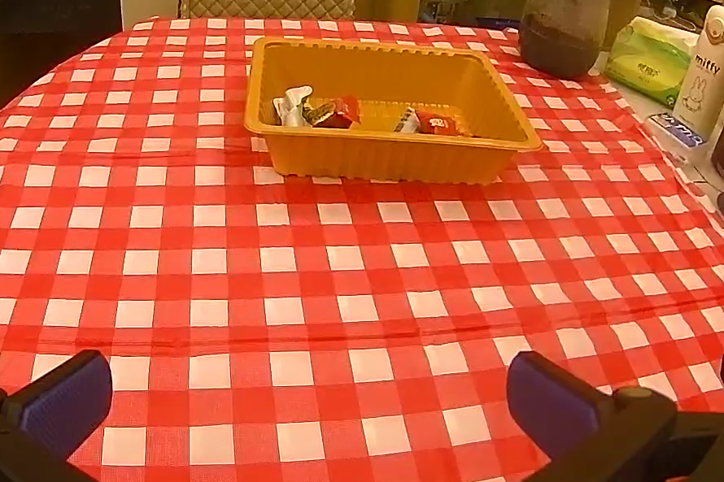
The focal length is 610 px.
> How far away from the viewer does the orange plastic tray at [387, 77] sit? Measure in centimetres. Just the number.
69.3
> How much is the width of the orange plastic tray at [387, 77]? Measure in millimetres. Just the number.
274
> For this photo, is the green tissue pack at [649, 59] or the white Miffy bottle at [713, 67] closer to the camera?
white Miffy bottle
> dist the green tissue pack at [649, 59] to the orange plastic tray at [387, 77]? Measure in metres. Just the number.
0.441
